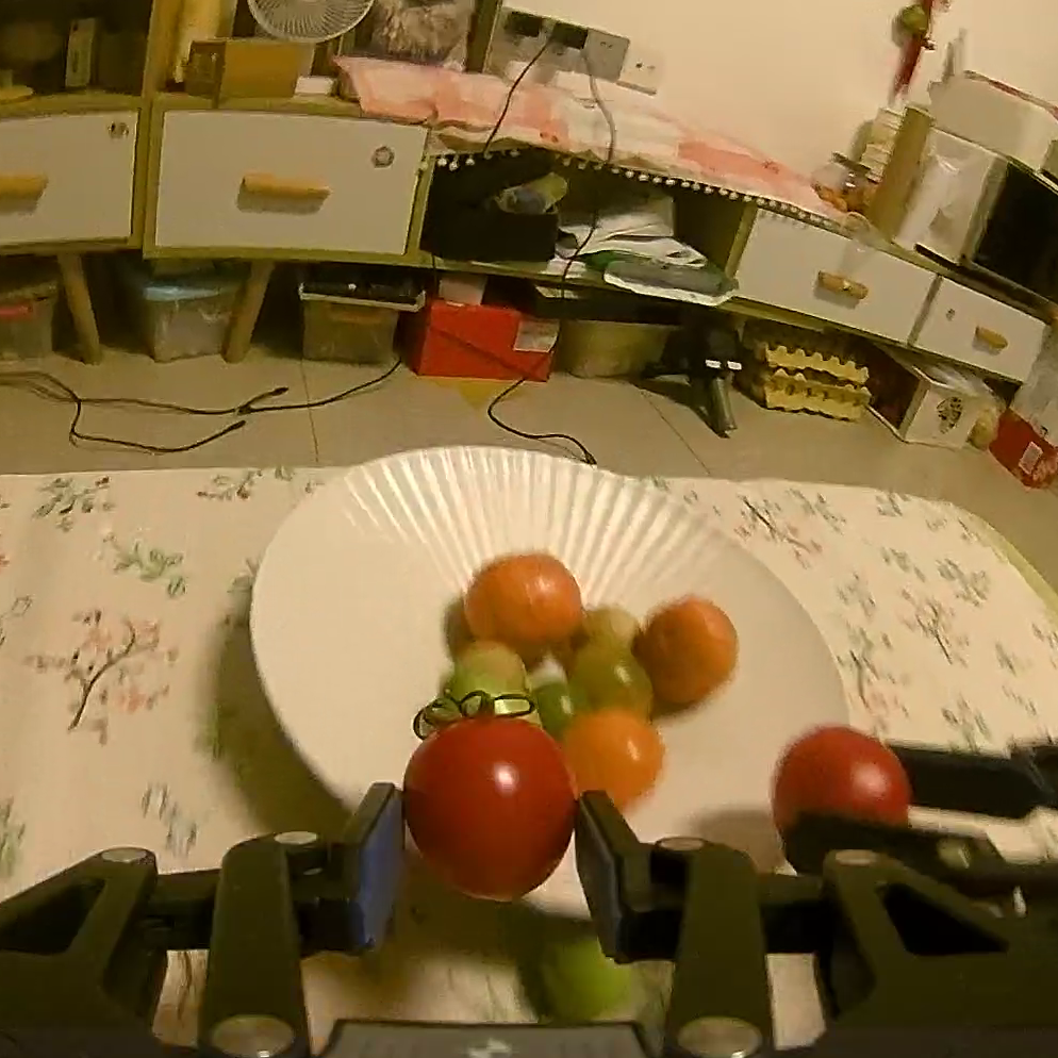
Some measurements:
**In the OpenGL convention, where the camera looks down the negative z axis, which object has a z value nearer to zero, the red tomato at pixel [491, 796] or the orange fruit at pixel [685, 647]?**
The red tomato

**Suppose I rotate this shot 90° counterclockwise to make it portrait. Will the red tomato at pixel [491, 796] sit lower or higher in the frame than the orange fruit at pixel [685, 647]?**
Lower

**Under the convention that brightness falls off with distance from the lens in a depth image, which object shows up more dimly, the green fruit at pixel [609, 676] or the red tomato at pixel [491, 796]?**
The green fruit

